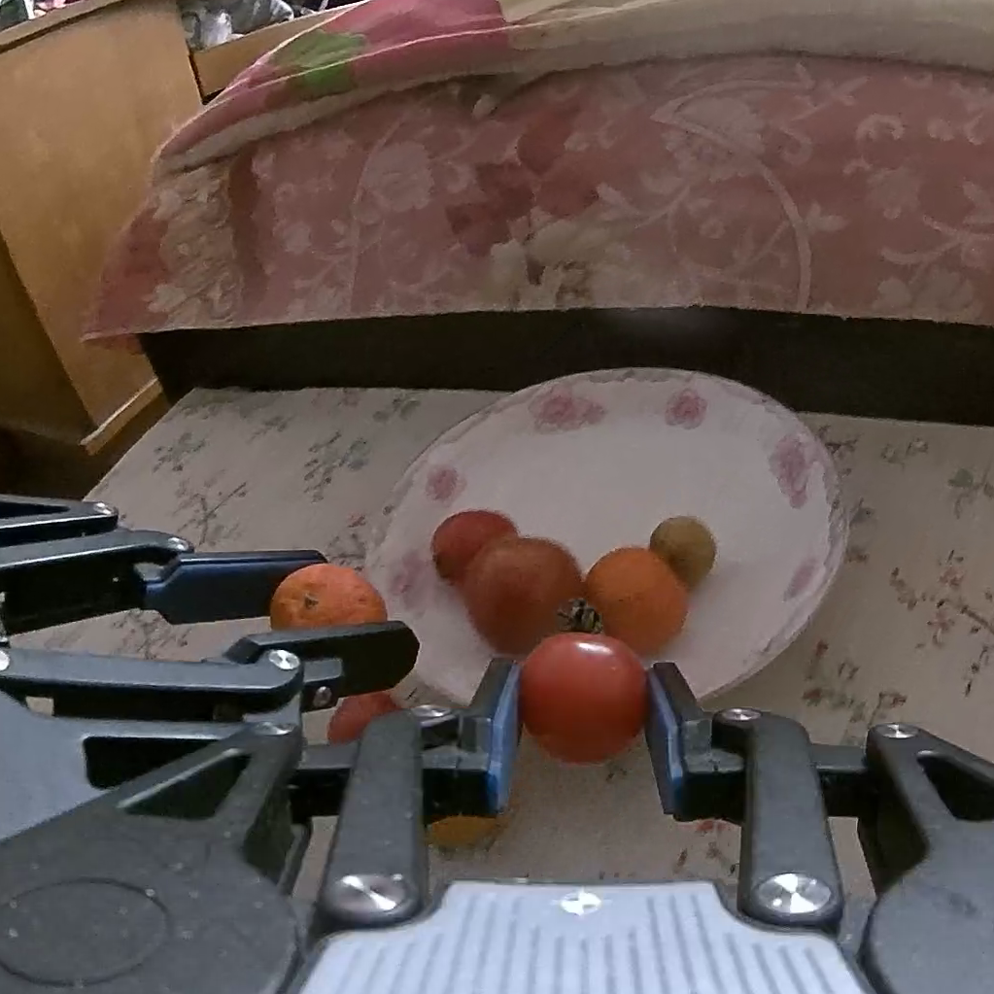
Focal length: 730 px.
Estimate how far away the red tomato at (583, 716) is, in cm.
14.1
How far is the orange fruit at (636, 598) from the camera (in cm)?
24.1
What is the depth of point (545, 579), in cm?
24.0
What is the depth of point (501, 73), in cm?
30.2
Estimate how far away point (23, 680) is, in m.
0.097
